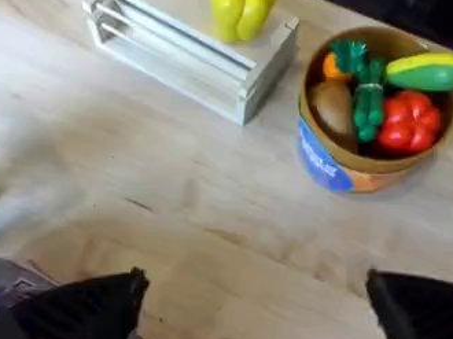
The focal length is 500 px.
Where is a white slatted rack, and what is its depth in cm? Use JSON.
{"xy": [191, 52], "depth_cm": 50.2}
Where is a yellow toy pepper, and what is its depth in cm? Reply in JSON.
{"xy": [243, 14], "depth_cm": 45.0}
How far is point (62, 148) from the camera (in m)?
0.500
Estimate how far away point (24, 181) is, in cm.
48.7
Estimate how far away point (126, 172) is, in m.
0.497
